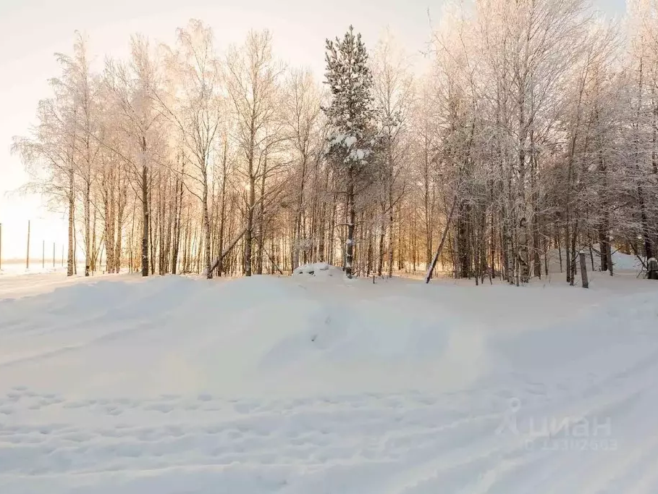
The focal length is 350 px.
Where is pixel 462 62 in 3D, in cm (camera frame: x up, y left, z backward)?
(696, -505, -1342)

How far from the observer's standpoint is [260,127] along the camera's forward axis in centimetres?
1663

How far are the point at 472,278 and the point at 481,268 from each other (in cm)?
163

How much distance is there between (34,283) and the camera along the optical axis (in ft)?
45.6

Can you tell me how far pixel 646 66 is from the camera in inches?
611

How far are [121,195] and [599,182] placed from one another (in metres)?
25.8

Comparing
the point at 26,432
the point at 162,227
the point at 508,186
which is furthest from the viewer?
the point at 162,227

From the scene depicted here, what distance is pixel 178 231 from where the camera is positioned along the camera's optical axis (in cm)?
2252

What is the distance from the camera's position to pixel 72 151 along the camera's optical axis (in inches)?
672

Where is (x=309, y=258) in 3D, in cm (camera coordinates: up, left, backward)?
(-76, 125, -2210)

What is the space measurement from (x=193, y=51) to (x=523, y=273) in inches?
675

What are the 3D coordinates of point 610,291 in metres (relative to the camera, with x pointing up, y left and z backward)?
(-1.39, -8.79, -11.19)

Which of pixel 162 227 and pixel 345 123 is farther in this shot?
pixel 162 227

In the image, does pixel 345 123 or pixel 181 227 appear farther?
pixel 181 227

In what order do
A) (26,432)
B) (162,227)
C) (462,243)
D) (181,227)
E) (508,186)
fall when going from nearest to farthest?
(26,432) → (508,186) → (462,243) → (162,227) → (181,227)

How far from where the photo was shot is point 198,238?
3345 centimetres

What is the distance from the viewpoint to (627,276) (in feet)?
55.7

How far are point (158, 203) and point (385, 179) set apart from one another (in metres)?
15.3

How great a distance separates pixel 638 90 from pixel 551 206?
20.0 feet

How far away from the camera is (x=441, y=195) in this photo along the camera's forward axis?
664 inches

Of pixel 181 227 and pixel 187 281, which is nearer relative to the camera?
pixel 187 281

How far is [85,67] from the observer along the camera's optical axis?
56.4 feet

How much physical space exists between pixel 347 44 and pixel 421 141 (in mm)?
5907
